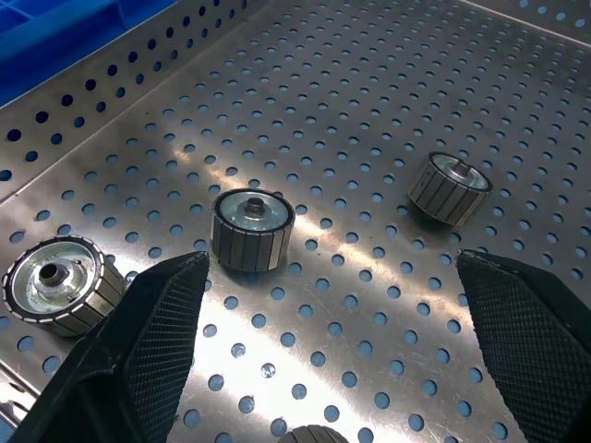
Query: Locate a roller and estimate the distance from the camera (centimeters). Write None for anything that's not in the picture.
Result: (252, 231), 16.1 cm
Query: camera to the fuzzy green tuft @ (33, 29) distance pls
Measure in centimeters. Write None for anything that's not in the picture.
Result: None
